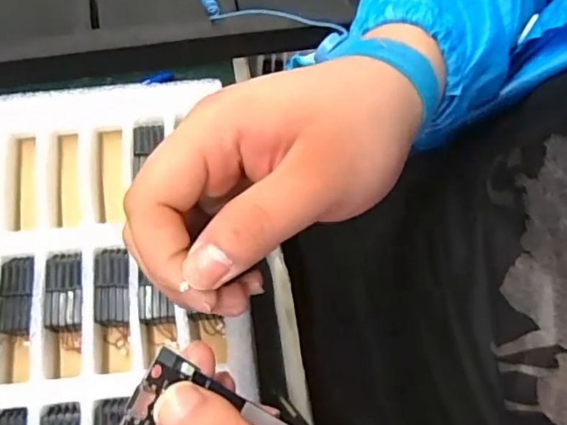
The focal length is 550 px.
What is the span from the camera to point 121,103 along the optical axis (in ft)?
1.053

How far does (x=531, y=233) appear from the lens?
28.1 centimetres

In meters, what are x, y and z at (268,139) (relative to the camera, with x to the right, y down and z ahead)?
(-0.006, -0.027, 0.199)

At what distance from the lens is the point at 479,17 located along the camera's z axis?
26.5cm

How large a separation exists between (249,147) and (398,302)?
20.0 centimetres

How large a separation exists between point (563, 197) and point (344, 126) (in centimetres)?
12.5

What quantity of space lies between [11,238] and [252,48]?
0.807 feet

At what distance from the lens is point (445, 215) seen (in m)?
0.342

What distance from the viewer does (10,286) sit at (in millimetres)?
281

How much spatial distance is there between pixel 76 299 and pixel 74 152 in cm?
10.1

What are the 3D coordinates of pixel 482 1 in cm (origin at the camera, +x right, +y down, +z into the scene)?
(9.3, -10.1, 26.1)

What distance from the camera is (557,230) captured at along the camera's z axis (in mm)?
267

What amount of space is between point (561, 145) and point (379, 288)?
0.148 m

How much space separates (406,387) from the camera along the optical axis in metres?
0.344

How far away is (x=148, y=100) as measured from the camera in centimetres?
32.1

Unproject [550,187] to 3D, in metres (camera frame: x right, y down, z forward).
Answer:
(0.126, -0.013, 0.268)

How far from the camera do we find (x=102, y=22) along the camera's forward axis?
1.466 feet

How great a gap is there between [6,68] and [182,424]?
349 mm
